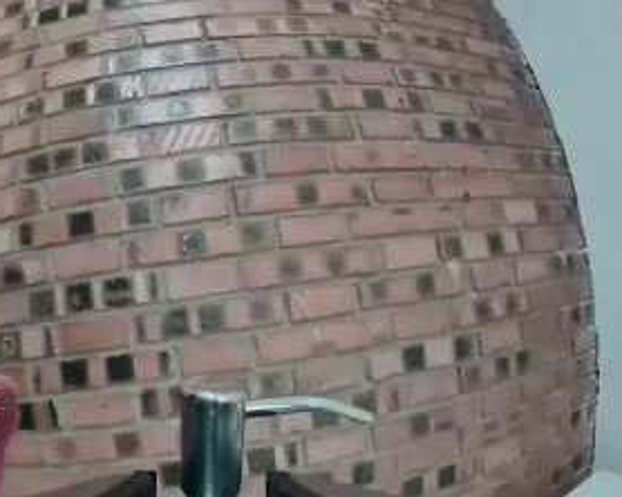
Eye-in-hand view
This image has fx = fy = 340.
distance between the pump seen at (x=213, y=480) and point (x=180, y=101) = 61.7 cm
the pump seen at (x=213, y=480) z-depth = 7.0 cm
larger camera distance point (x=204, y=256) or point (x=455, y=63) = Point (x=455, y=63)
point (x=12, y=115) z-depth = 45.9 cm
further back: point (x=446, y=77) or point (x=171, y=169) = Point (x=446, y=77)
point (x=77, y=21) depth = 53.5 cm
